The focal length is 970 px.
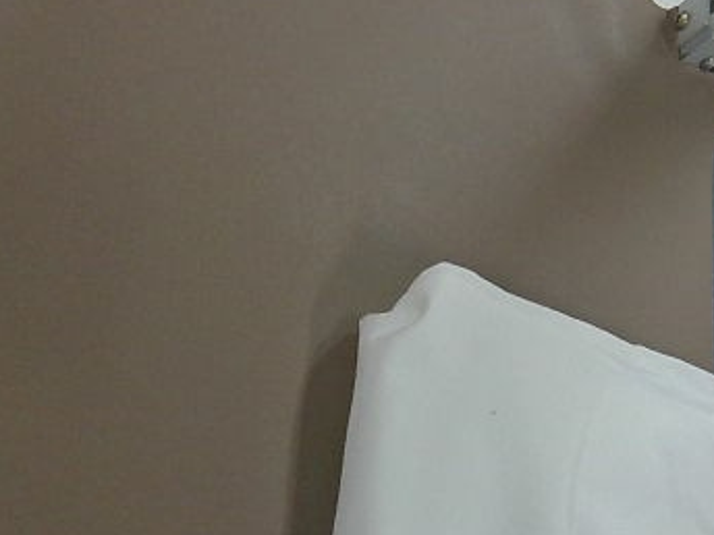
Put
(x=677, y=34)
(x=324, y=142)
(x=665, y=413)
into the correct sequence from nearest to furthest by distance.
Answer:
1. (x=324, y=142)
2. (x=665, y=413)
3. (x=677, y=34)

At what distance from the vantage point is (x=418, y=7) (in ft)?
1.299

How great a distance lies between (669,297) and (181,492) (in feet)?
0.718

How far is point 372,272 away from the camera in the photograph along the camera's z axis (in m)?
0.343

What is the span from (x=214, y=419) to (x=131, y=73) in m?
0.120

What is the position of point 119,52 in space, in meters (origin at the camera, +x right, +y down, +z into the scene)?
(-0.080, -0.073, 0.331)

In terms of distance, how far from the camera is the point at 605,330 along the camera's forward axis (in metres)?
0.379

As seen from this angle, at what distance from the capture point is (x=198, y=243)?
1.049 feet

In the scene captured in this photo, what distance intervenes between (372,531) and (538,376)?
0.090 meters

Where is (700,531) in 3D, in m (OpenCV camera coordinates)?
(0.131, 0.101, 0.364)

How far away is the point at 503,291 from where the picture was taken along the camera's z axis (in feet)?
1.195

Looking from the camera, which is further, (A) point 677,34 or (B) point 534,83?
(A) point 677,34

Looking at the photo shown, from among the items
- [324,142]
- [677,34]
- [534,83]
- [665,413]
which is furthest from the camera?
[677,34]

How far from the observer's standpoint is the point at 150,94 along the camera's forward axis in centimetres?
33.1

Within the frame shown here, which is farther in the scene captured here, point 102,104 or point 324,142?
point 324,142

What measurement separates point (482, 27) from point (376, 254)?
0.409ft

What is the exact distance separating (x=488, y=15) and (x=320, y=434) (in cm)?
20.2

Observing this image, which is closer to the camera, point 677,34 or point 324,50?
point 324,50

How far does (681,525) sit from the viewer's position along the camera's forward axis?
0.361 meters

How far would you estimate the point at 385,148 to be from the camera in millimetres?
364

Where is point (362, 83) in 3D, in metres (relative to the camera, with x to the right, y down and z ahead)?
(0.002, -0.071, 0.370)

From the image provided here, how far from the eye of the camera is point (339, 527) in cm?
30.4

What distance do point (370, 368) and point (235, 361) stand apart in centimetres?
4.6
